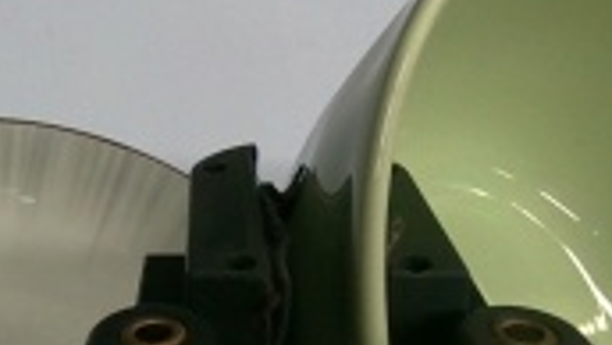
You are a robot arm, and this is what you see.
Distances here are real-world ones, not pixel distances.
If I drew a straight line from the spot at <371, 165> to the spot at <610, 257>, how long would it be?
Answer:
~0.128 m
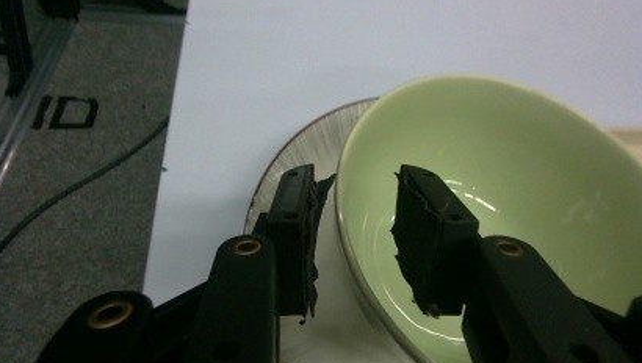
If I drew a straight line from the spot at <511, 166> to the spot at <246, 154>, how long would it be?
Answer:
~0.137 m
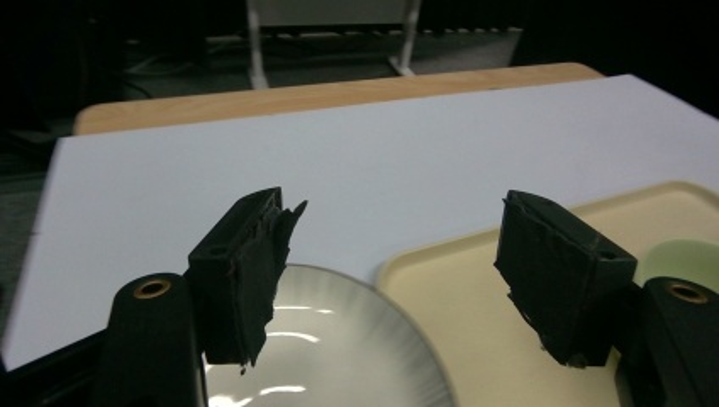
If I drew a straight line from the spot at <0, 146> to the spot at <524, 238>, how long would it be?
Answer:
~1.417 m
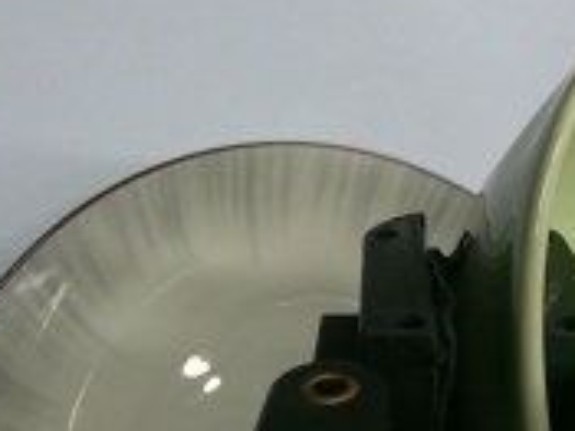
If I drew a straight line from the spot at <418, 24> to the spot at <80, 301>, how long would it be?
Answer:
~0.187 m
